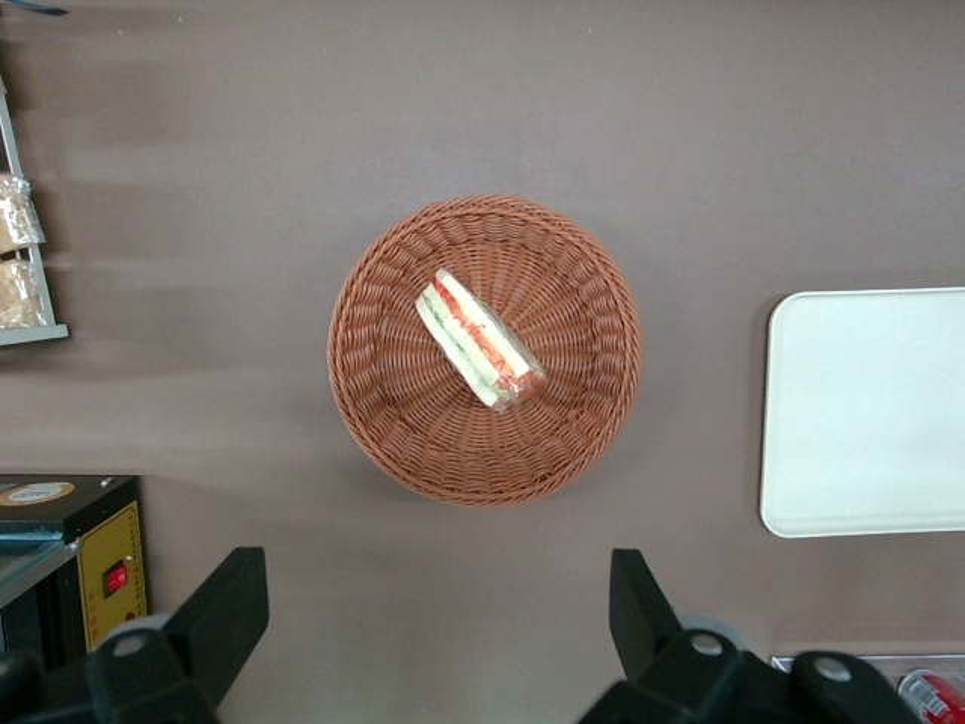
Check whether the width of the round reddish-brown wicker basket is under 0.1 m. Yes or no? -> no
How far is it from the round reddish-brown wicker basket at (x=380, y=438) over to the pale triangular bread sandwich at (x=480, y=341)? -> 0.151 m
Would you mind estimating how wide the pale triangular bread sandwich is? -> 0.055 m
